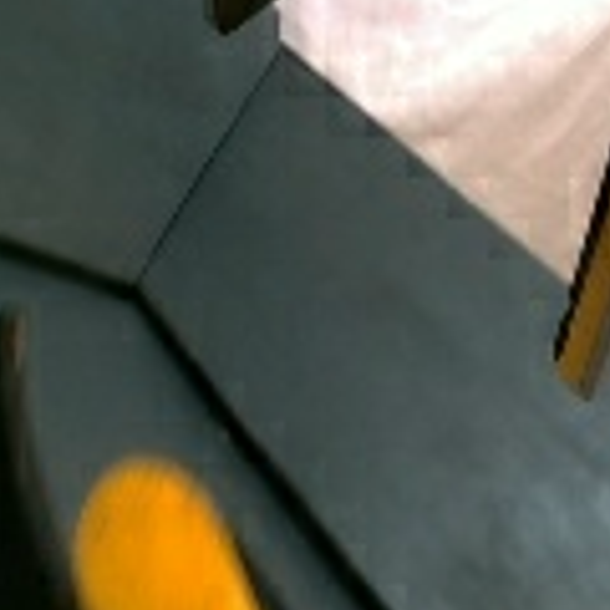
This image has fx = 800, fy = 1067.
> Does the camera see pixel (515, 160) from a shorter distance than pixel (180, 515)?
No
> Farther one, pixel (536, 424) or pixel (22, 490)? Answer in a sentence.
Pixel (536, 424) is the more distant one.
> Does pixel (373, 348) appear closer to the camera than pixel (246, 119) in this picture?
Yes
